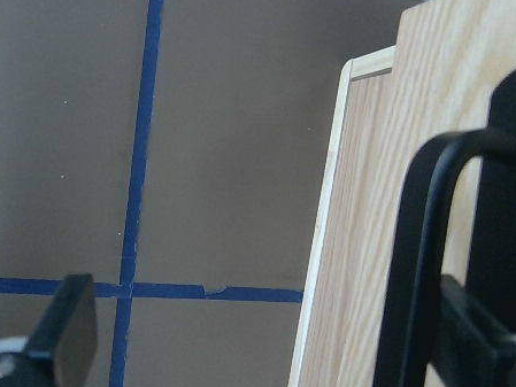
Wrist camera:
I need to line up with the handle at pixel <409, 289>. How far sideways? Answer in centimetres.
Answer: right by 3.7 cm
